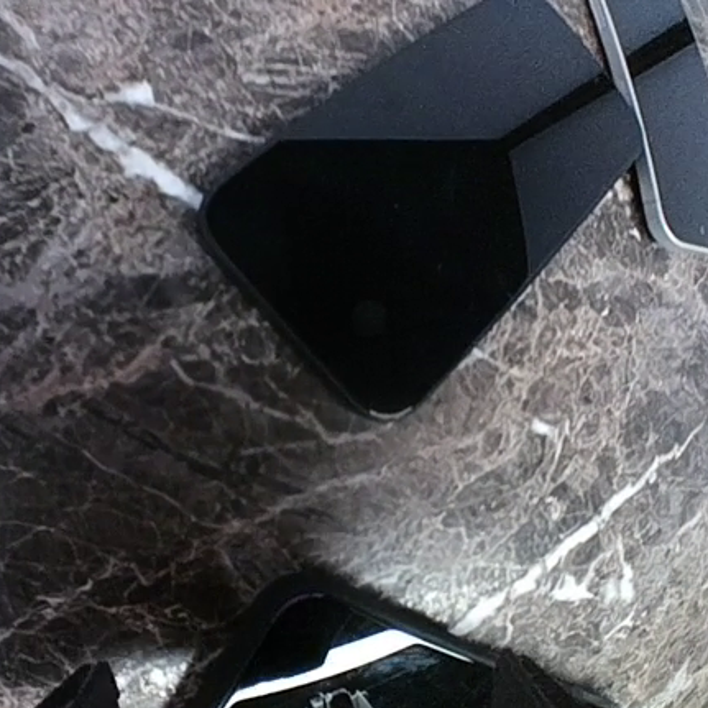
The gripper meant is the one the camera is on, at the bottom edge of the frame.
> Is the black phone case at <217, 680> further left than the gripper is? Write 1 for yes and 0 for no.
1
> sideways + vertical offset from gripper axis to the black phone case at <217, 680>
21mm to the left / 26mm down
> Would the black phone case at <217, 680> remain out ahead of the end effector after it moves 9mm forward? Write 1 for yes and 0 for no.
1
